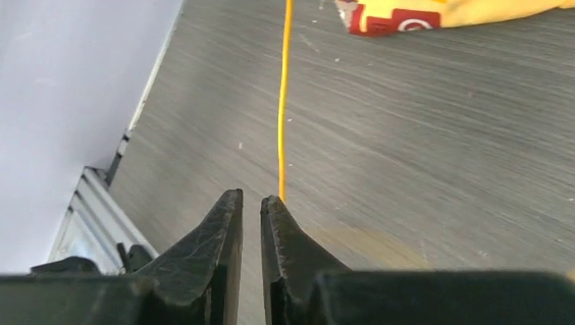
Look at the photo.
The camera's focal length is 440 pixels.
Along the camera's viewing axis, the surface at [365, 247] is 36.2 centimeters out.
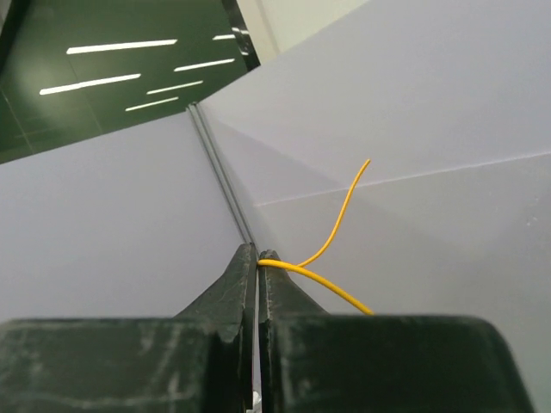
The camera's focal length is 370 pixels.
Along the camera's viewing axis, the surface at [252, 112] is 96.7 centimeters out.
